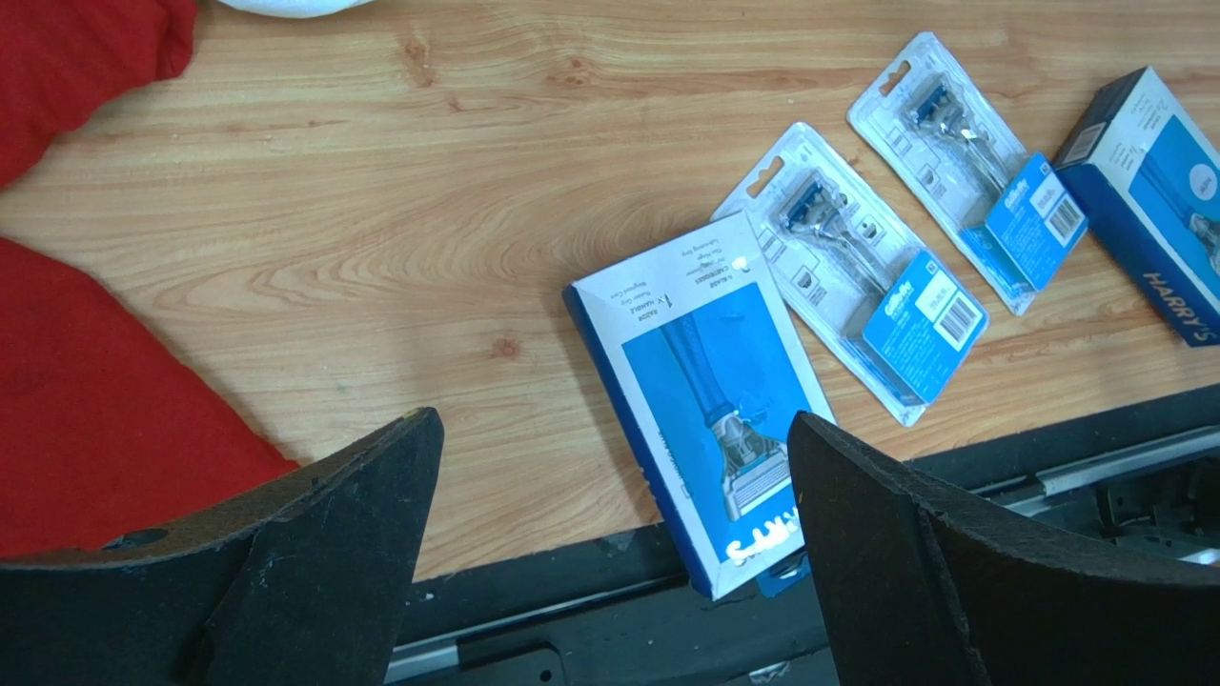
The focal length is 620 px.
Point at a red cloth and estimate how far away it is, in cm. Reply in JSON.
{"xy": [129, 451], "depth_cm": 27.8}
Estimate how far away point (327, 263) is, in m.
0.326
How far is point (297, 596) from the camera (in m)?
0.082
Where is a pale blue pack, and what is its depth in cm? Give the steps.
Location: (870, 289)
Opposite edges: (754, 168), (951, 375)
Apparent size = √((951 - 754)² + (375 - 168)²) = 286 px
Real size ≈ 18.6 cm
Distance from the camera = focal length × real size / apparent size = 620 × 18.6 / 286 = 40.3 cm
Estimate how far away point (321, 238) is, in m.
0.326
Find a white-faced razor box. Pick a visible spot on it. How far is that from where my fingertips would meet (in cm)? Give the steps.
Where the fingertips would meet: at (615, 428), depth ≈ 14.9 cm
White-faced razor box: at (680, 312), depth ≈ 34.2 cm
Ahead = object depth - fingertip depth = 34.2 - 14.9 = 19.3 cm
Right of the fingertips ≈ 3.5 cm
Down from the fingertips ≈ -3.9 cm
Distance = √(ahead² + right² + down²) = √(19.3² + 3.5² + (-3.9)²) = 20.0 cm
